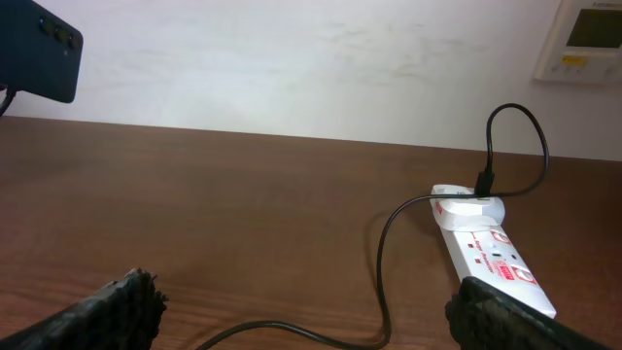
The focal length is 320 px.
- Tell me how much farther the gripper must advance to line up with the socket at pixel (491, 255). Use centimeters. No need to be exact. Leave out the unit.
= 18
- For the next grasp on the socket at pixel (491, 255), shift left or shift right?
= right
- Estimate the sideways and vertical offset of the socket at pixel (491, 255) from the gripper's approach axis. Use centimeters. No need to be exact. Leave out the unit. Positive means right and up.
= (18, -13)
